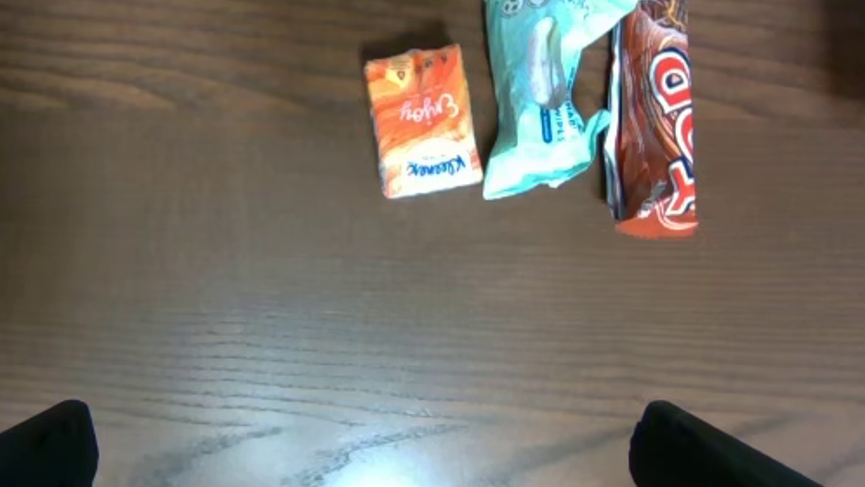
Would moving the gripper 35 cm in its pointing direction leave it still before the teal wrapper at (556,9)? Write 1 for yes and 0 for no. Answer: 0
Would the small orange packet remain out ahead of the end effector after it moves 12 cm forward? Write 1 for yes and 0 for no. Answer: 1
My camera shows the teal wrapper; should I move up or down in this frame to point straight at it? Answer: up
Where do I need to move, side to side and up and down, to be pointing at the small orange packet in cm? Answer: right by 2.7 cm / up by 1.5 cm
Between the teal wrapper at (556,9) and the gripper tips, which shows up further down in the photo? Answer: the gripper tips
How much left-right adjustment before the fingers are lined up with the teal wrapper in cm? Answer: right by 9.8 cm
